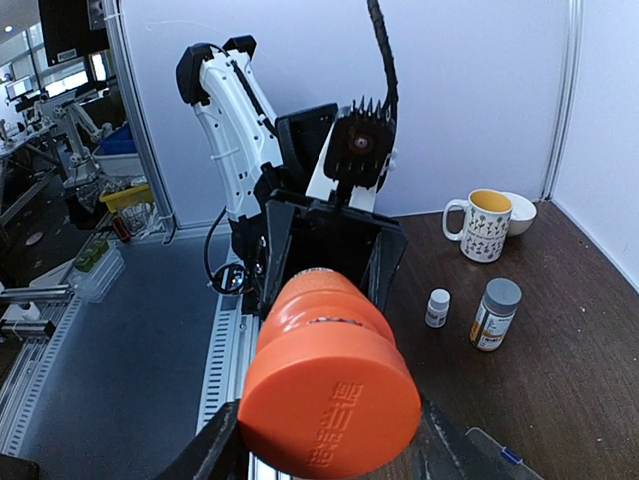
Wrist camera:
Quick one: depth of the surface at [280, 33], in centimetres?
56.8 cm
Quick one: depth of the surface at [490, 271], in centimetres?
59.3 cm
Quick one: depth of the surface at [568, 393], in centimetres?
36.7 cm
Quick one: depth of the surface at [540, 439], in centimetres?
32.5 cm
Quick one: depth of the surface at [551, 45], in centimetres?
59.3 cm
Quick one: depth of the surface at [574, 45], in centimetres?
57.0 cm
